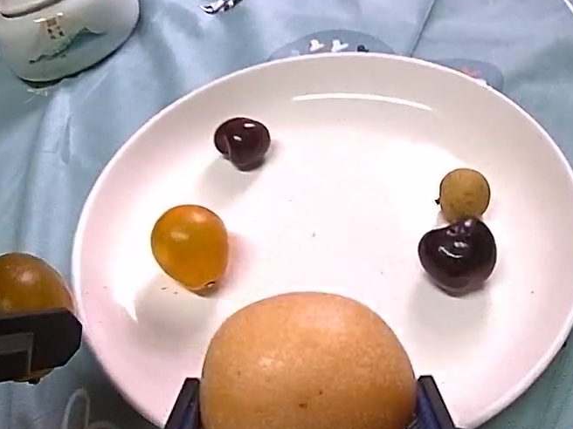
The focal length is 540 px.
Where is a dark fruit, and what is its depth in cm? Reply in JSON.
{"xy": [458, 255], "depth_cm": 23.1}
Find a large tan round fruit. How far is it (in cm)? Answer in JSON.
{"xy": [307, 396], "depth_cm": 9.5}
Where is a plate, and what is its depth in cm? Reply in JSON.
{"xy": [336, 207], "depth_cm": 28.5}
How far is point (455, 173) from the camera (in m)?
0.261
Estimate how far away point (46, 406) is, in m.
0.235
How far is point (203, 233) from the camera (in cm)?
24.6
